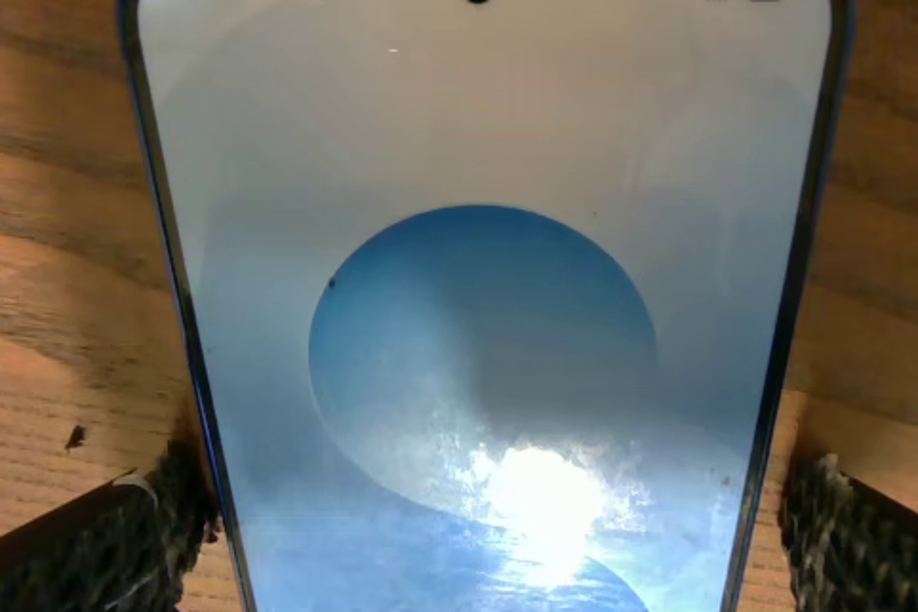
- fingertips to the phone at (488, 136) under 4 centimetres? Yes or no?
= No
